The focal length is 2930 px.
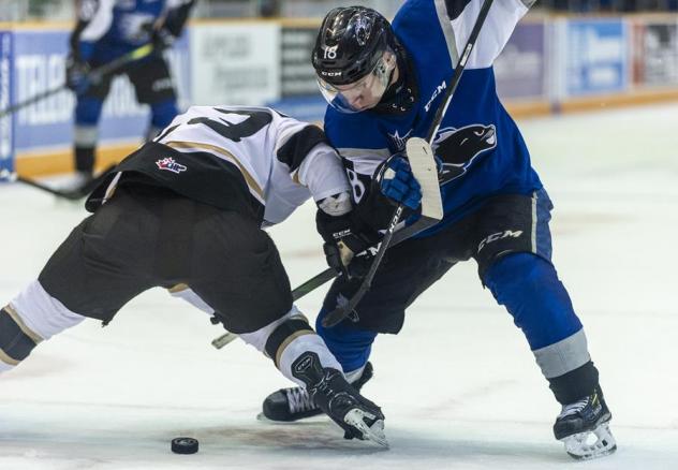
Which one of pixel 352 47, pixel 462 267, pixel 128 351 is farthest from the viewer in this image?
pixel 462 267

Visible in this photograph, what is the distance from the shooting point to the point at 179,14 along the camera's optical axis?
15.2 metres

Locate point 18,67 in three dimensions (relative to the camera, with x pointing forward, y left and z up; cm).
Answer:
(1600, 175, 92)

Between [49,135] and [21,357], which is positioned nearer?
[21,357]

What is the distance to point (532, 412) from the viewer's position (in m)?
6.86

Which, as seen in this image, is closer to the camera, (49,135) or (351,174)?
(351,174)

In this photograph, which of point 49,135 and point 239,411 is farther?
point 49,135

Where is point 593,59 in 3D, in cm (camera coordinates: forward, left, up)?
(2633, -229, 158)

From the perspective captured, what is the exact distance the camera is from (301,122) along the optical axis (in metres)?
6.16

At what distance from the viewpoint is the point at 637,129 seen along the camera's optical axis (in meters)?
23.1

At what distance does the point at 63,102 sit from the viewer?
16.7 meters

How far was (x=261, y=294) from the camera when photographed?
593 centimetres

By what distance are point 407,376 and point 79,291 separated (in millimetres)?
1966

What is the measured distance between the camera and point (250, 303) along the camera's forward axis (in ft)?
19.4

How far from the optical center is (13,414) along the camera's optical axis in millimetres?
6723

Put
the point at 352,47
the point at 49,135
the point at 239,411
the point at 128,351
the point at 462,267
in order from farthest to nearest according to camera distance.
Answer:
the point at 49,135 → the point at 462,267 → the point at 128,351 → the point at 239,411 → the point at 352,47

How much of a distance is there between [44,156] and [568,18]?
9.78m

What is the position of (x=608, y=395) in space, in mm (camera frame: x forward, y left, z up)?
(7176, -660, -393)

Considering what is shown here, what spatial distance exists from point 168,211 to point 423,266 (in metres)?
0.76

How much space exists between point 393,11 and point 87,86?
23.9ft

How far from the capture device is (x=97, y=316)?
5984 mm

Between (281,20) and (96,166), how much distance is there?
371cm

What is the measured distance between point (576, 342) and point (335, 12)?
827mm
